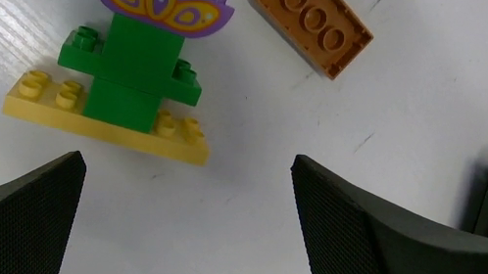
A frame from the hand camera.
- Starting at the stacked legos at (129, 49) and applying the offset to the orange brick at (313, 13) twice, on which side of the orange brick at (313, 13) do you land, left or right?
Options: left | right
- right
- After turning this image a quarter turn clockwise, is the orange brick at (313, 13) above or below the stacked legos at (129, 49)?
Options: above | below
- below
